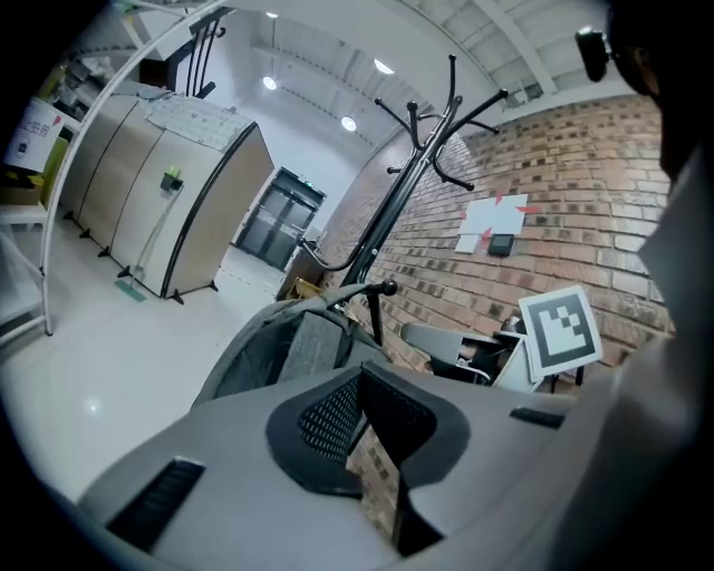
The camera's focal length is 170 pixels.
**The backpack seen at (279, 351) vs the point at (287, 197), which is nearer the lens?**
The backpack seen at (279, 351).

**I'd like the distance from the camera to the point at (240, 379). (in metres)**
~0.155 m.

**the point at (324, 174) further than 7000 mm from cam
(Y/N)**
N.

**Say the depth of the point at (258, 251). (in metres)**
~4.584 m.

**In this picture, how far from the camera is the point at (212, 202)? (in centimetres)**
~109.2 cm.

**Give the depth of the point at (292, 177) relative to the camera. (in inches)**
~175.2 in.

